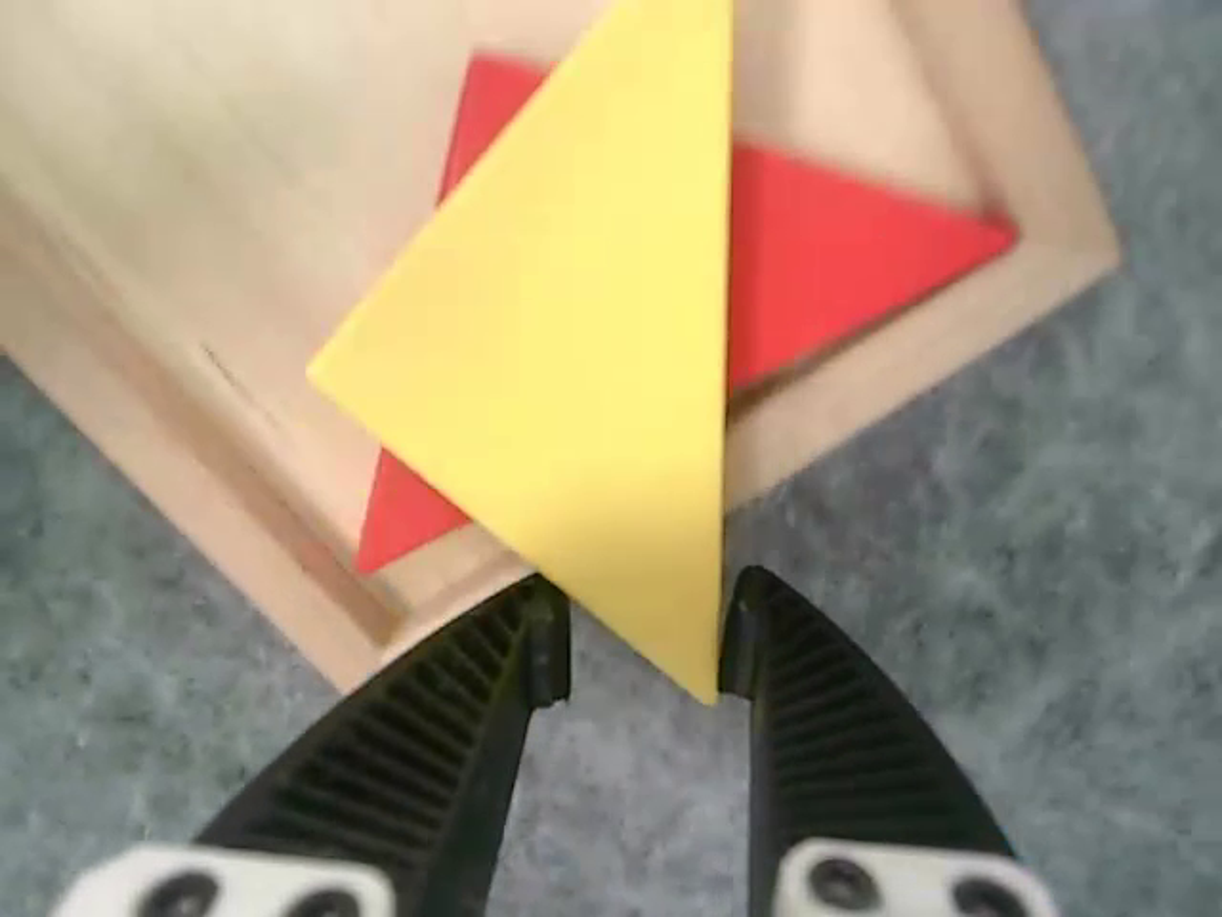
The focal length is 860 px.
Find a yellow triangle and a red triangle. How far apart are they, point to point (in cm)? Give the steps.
Yellow triangle: at (571, 402), depth ≈ 11.3 cm
Red triangle: at (841, 258), depth ≈ 11.7 cm
Difference in the image plane ≈ 4.1 cm
Depth difference = 11.7 - 11.3 = 0.4 cm
Total distance = √(difference in the image plane² + depth difference²) = √(4.1² + 0.4²) = 4.1 cm
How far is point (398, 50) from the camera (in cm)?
10.9
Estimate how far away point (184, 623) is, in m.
0.135
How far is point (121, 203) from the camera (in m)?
0.114
